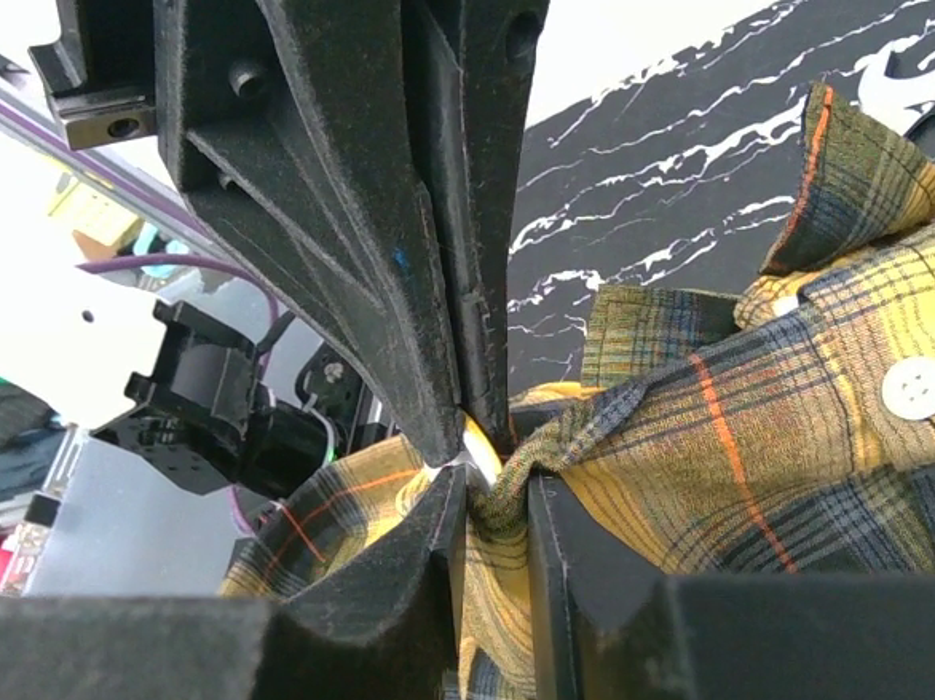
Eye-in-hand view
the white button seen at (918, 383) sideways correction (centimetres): 9.1 to the right
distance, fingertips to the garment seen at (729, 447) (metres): 0.055
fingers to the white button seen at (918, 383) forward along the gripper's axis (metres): 0.007
